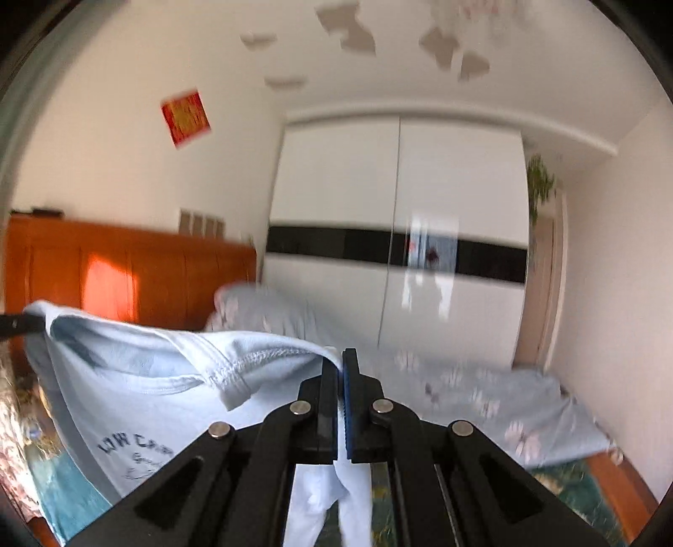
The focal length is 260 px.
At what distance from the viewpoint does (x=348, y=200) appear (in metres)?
1.922

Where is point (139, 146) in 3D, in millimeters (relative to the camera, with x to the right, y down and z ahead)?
(-1093, -799, 954)

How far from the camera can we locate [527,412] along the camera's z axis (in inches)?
26.98

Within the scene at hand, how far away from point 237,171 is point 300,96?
35.90 inches

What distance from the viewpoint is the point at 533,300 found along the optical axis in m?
2.583

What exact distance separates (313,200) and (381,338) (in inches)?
47.96

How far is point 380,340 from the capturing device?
186.3cm

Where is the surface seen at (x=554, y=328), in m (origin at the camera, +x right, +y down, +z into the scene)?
(2.725, 0.481, 2.325)

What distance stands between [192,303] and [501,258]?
203.7 centimetres

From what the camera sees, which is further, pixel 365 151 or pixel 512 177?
pixel 365 151

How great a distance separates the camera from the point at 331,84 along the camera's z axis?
1608 millimetres

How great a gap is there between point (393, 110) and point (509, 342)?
204.1cm

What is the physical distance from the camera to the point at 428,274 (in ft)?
5.702

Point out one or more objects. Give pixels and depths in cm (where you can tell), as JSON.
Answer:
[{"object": "white wardrobe", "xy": [400, 236], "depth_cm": 180.0}, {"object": "orange headboard", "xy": [126, 274], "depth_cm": 93.2}, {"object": "pale blue flowered duvet", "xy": [484, 387], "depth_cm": 101.6}, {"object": "light blue T-shirt", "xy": [139, 379]}]

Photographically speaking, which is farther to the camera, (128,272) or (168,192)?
(168,192)

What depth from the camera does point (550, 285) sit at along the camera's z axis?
2482 millimetres

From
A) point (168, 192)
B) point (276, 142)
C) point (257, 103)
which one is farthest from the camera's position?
point (276, 142)

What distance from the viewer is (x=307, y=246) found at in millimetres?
2059
